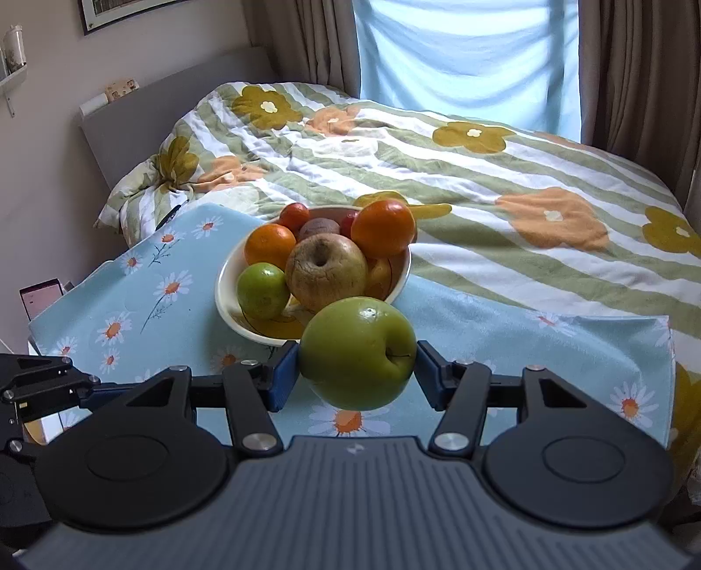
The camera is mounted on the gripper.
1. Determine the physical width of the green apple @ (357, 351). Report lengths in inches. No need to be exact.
About 2in.
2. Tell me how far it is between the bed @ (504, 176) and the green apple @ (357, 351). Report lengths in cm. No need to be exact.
About 85cm.
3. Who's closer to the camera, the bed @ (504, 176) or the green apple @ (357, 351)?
The green apple.
